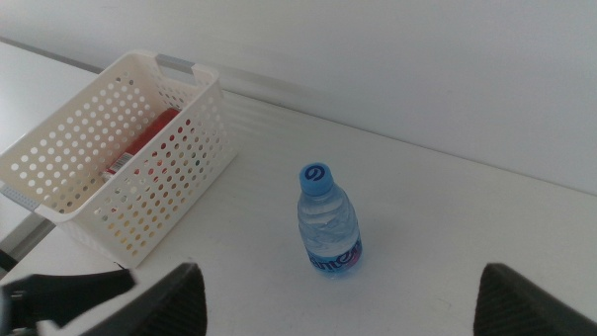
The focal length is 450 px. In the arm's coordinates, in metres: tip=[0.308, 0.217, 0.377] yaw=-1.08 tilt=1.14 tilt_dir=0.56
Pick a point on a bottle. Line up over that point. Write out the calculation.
Bottle: at (328, 224)
Spot straight below the gripper: below the image
Offset right in the image ~ -0.034 m
Offset up in the image ~ 0.227 m
Image right, in the arm's axes = (cos(yaw), sin(yaw)) = (cos(-1.08), sin(-1.08)) = (0.471, -0.882)
Image up, in the arm's axes = (-sin(yaw), cos(yaw)) = (0.882, 0.471)
Move = offset right * image right + offset up * image up = -0.034 * (0.471, -0.882) + 0.227 * (0.882, 0.471) = (0.184, 0.137) m
New position = tip + move = (0.308, 0.217) + (0.184, 0.137) = (0.492, 0.354) m
Length of the move = sqrt(0.184**2 + 0.137**2) = 0.229 m
Lined up to begin with (within 0.02 m)? 0.229 >= 0.02, so no
